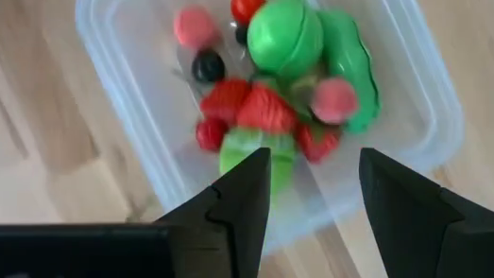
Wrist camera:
Input: Robot, is the produce at (272, 108) under 6 inches from your finger tips?
Output: yes
